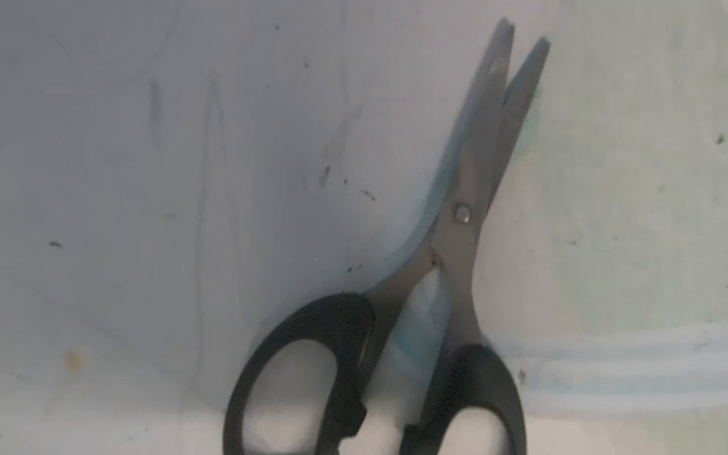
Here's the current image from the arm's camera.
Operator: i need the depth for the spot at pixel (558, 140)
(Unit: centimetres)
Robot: About 10.3 cm
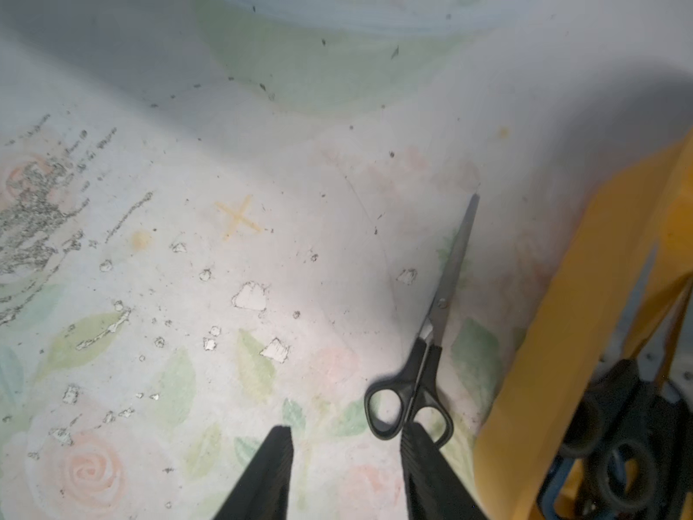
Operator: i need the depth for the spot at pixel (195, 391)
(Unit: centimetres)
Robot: About 18.0 cm
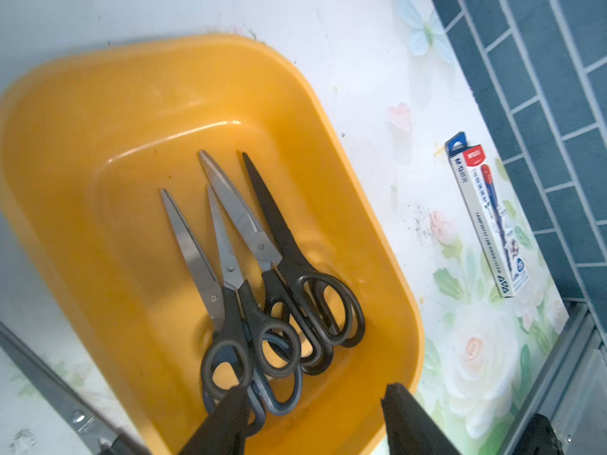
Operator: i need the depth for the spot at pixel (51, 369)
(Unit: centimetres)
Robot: About 14.8 cm
